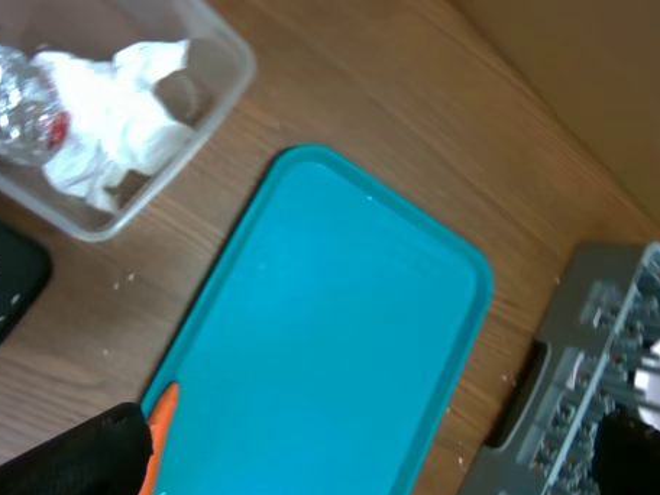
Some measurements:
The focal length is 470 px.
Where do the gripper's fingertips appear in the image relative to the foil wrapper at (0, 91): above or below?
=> Below.
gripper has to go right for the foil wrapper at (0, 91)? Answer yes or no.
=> No.
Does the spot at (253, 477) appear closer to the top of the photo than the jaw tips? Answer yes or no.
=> No.
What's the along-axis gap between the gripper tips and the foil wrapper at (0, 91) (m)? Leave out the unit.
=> 0.282
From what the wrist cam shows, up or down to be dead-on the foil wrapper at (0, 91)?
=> up
